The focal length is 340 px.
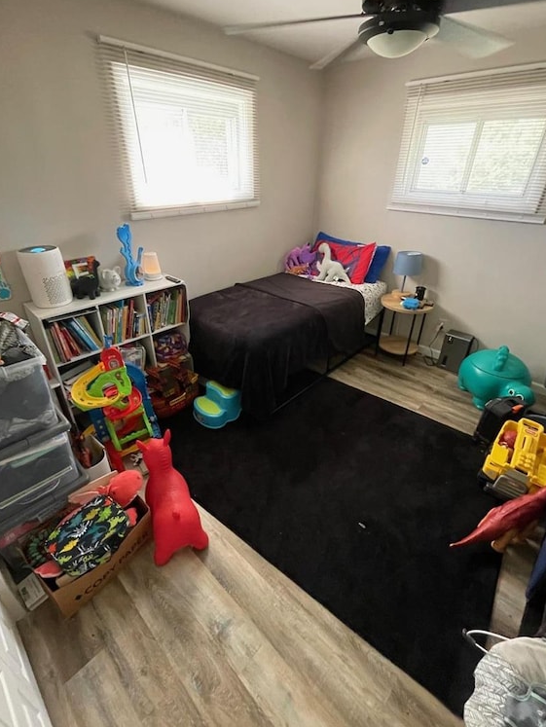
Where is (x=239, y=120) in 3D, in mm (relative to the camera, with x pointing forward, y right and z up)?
(2591, -260, 1939)

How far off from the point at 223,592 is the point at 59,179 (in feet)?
7.43

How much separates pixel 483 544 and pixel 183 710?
4.57 feet

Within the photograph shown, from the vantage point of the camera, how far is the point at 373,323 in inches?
137

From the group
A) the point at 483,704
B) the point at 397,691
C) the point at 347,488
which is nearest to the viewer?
the point at 483,704

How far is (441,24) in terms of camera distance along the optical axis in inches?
49.2

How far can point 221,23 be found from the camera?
2.12m

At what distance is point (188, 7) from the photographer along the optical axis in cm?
189

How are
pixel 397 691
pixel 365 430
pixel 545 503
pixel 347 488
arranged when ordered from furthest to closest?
pixel 365 430 → pixel 347 488 → pixel 545 503 → pixel 397 691

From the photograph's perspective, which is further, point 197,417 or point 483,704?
point 197,417

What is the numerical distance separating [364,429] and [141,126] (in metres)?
2.45

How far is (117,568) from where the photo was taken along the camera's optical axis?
146 cm

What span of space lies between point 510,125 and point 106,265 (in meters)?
2.94

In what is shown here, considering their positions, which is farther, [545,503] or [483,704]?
[545,503]

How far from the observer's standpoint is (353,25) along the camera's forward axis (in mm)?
2087

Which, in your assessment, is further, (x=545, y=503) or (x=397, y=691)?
(x=545, y=503)

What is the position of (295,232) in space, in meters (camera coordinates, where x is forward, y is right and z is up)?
(3.43, 0.24, 1.37)

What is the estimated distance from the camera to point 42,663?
1.24 metres

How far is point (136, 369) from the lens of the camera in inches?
82.6

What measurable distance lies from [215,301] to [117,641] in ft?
6.76

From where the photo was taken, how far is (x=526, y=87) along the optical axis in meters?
2.14

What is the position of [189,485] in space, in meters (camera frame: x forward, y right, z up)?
(1.90, -0.46, -0.66)

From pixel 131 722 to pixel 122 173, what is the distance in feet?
8.44
